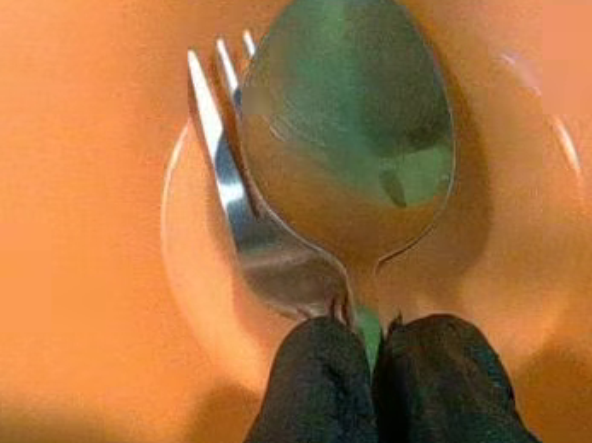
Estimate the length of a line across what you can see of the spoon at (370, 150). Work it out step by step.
Physical size ≈ 3.7 cm
Edge pixels: (277, 213), (447, 99)
Apparent size = sqrt((447 - 277)^2 + (213 - 99)^2) = 205 px
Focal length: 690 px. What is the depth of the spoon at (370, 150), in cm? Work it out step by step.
Distance = focal length * physical size / apparent size = 690 * 3.7 / 205 = 12.5 cm
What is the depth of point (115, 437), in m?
0.12
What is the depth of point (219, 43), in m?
0.14
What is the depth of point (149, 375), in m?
0.13
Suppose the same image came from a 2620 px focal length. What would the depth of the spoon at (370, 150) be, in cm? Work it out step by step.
Distance = focal length * physical size / apparent size = 2620 * 3.7 / 205 = 47.3 cm
